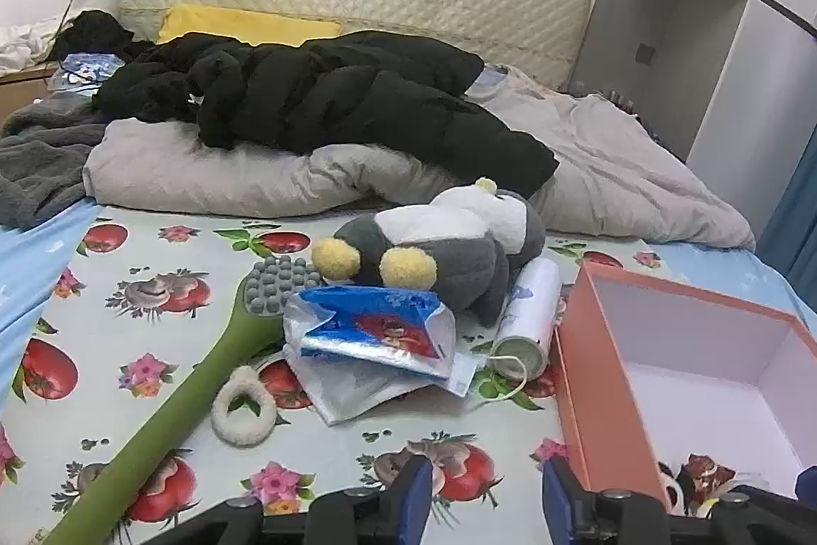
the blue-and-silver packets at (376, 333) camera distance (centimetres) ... 47.9
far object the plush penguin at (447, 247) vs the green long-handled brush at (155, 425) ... plush penguin
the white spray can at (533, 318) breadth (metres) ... 0.057
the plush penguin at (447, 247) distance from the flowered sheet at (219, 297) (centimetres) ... 26.2
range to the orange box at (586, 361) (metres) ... 0.494
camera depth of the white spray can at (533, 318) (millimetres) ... 566
